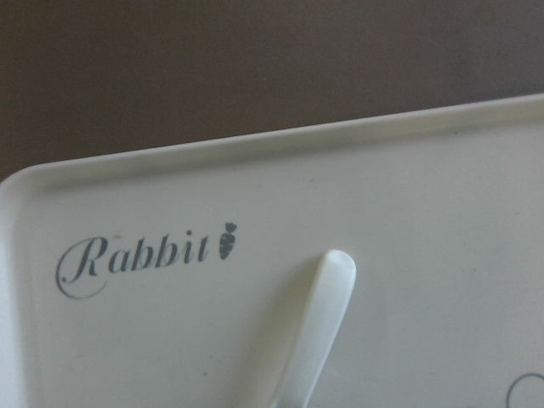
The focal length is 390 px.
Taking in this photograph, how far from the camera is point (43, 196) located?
18.5cm

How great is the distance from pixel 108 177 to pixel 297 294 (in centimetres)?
10.4

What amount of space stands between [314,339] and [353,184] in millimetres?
73

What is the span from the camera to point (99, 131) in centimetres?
19.0

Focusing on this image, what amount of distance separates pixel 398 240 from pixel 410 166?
0.035m

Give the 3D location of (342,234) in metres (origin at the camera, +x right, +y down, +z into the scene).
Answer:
(0.032, 0.015, 0.182)

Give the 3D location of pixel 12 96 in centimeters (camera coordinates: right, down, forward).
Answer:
(-12.8, -5.2, 19.2)

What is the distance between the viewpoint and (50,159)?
190 mm

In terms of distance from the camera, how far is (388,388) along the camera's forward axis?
0.177m

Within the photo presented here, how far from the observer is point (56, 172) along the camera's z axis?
0.180 metres

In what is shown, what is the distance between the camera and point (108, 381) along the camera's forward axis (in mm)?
182

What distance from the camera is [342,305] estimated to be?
7.08 inches

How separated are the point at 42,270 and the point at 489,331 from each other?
0.208m

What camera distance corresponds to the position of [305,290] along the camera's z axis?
18.1 cm

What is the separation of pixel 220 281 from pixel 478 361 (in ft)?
0.400

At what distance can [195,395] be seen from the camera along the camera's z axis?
0.180 metres

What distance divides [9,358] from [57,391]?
2.6 centimetres

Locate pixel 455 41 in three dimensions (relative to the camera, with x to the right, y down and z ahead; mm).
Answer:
(86, -76, 186)
